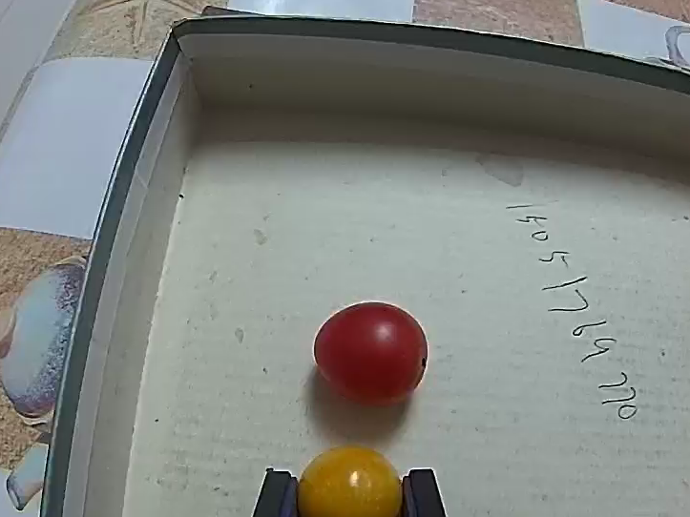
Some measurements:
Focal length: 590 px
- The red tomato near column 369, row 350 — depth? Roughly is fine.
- 12 cm.
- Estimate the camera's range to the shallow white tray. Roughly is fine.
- 16 cm.
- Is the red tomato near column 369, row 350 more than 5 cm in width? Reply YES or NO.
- NO.
